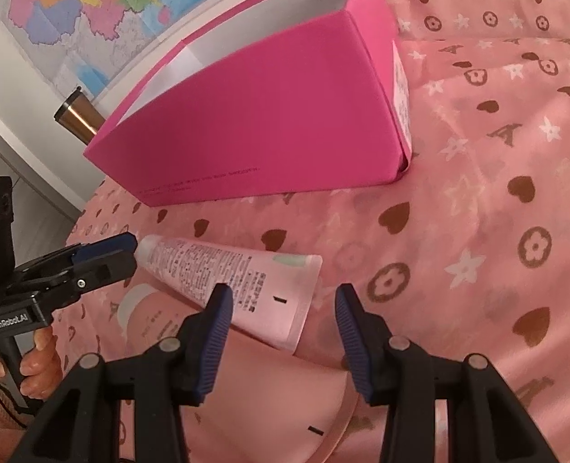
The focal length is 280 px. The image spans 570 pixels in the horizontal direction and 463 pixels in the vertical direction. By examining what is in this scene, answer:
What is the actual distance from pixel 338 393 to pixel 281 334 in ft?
0.138

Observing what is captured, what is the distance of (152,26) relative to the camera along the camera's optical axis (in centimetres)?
34.5

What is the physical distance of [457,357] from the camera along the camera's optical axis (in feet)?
0.290

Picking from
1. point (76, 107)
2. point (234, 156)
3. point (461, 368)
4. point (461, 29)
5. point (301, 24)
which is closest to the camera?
point (461, 368)

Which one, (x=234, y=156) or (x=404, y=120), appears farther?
(x=234, y=156)

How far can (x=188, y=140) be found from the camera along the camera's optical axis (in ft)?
0.563

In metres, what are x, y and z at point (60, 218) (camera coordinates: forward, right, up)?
(1.119, -1.186, 0.056)

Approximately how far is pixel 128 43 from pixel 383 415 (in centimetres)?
61.7

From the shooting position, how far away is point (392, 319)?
115 millimetres

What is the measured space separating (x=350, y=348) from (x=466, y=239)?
7.9 cm

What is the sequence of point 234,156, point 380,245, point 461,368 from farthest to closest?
point 234,156
point 380,245
point 461,368

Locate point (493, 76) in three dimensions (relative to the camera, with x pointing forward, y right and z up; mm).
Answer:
(147, 164, 119)

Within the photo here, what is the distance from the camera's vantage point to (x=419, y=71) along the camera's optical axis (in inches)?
7.84

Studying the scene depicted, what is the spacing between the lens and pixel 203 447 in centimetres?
11.4

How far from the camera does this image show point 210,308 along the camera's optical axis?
0.320 feet

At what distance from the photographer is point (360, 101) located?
0.112 meters

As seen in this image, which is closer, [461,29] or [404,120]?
[404,120]

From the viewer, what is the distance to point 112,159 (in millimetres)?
226

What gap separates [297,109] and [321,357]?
0.120 m

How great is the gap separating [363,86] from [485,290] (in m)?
0.104

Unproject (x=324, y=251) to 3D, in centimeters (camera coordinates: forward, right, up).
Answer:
(15.6, 2.2, -1.1)

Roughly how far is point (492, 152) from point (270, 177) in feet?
0.477
